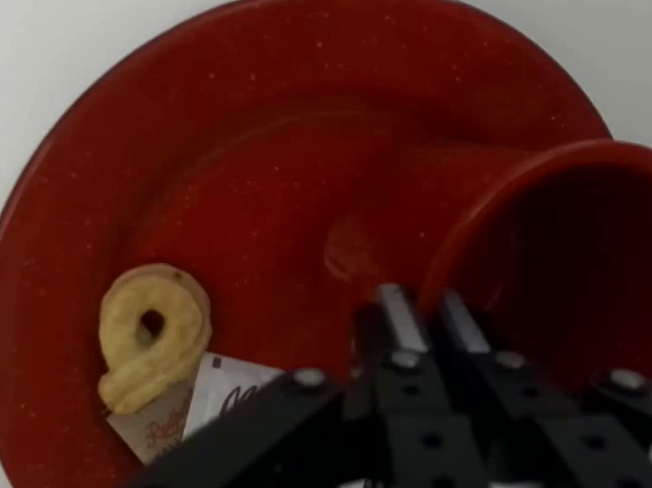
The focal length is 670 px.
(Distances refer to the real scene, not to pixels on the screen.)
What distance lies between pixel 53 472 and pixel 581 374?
18.9 cm

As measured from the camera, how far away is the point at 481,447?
12.7cm

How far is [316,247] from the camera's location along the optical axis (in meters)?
0.254

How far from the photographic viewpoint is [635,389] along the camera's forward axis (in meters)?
0.122

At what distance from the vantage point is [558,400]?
11.9 cm

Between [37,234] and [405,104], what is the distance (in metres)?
0.134

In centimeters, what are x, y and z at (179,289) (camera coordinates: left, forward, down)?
(5.2, 23.4, 1.6)

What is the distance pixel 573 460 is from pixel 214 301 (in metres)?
0.174

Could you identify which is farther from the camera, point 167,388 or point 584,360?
point 167,388

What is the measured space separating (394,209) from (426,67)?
62 mm

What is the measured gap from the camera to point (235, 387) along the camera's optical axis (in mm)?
257

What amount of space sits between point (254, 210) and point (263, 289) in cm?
3.1

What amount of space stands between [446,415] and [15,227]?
16.6 cm

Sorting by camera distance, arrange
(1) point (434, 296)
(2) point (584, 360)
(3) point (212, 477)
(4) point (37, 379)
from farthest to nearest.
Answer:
1. (4) point (37, 379)
2. (2) point (584, 360)
3. (1) point (434, 296)
4. (3) point (212, 477)

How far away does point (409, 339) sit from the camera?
0.465ft

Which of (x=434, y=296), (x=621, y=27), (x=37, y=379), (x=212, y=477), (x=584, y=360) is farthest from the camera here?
(x=621, y=27)

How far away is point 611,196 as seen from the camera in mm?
194

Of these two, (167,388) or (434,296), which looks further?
(167,388)

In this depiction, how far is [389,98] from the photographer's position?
240 millimetres

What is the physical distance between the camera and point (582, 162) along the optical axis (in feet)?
0.526

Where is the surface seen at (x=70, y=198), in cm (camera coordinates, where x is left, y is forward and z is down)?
(8.5, 21.9, -1.5)

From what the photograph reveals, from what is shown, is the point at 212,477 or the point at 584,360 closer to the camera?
the point at 212,477

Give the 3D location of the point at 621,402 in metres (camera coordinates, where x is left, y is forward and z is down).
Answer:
(-0.051, 0.119, 0.028)
